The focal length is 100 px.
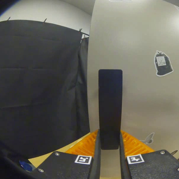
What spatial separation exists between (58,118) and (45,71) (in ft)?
1.540

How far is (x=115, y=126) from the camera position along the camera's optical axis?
116 millimetres

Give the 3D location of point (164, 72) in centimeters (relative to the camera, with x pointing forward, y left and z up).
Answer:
(12.4, -12.2, 3.3)

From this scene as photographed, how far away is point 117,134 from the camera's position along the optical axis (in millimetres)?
116

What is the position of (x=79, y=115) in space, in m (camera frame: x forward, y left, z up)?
(0.904, 0.105, -0.287)

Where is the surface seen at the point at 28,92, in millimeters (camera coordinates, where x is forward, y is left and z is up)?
(664, 494, -26)

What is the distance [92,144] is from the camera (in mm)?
99

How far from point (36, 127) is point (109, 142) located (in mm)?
780

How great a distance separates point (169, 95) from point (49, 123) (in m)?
0.856

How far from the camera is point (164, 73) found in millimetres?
124

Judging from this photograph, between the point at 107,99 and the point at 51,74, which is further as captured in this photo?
the point at 51,74

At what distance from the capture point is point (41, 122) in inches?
27.82

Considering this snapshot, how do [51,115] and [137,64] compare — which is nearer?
[137,64]

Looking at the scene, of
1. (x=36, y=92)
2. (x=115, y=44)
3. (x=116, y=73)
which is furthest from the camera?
(x=36, y=92)

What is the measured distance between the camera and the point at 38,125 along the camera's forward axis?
26.87 inches

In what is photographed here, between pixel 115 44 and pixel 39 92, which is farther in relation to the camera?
pixel 39 92

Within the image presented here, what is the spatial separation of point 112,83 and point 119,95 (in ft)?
0.059

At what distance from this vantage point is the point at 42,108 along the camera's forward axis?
734 millimetres

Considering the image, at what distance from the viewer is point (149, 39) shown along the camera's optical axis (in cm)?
12.8

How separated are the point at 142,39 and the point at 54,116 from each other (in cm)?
85.4

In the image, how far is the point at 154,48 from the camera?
127 millimetres

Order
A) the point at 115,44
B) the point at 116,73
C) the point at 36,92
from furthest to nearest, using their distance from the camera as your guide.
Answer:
1. the point at 36,92
2. the point at 115,44
3. the point at 116,73

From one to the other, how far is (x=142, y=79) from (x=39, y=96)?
2.538 feet
